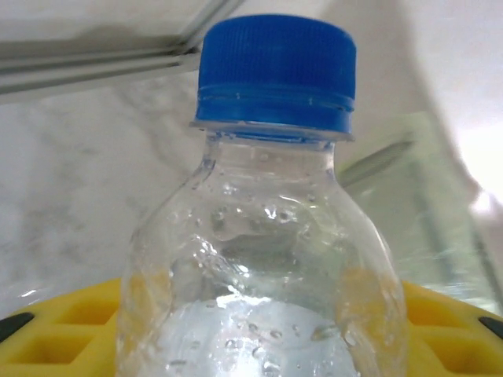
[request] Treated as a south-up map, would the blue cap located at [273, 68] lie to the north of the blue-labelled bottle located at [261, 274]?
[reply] No.
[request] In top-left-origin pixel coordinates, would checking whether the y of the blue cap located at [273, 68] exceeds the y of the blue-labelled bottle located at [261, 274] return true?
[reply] No.
